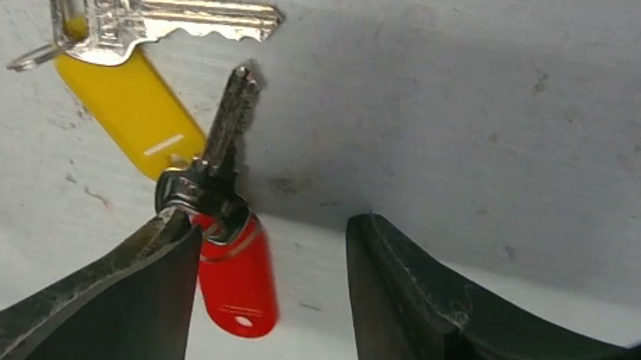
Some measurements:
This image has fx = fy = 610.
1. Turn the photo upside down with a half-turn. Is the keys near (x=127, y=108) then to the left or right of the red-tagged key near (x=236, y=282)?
right
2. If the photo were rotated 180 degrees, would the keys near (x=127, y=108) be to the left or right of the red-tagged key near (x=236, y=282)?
right
